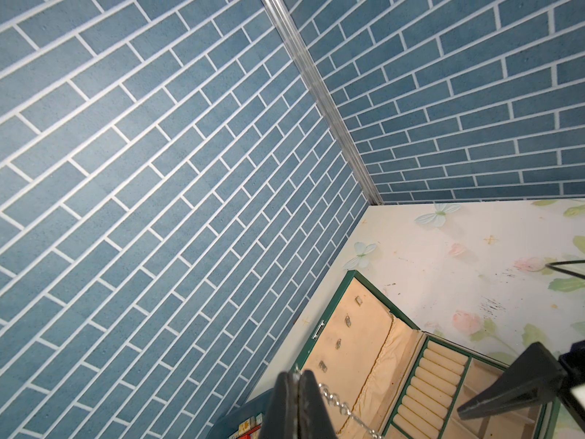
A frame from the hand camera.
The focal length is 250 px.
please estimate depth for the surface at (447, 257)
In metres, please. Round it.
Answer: Depth: 0.57 metres.
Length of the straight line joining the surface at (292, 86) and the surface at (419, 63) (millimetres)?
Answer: I'd say 313 millimetres.
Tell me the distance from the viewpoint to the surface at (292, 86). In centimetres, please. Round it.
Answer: 70 centimetres or so.
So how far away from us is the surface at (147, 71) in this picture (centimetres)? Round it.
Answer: 49 centimetres from the camera.
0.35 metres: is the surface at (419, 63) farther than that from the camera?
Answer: Yes
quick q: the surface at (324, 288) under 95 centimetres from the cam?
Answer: Yes
